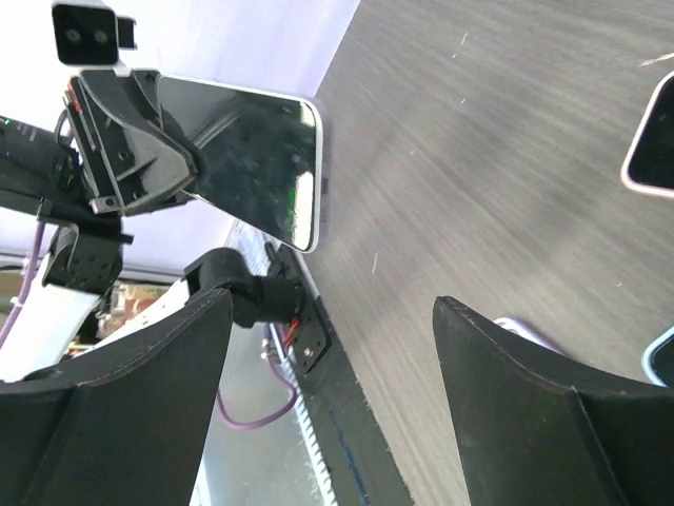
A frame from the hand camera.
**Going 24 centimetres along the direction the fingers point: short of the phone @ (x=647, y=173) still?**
No.

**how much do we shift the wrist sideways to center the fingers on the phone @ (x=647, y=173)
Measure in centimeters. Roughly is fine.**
19 centimetres to the right.

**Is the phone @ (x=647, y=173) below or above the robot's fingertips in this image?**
Above.

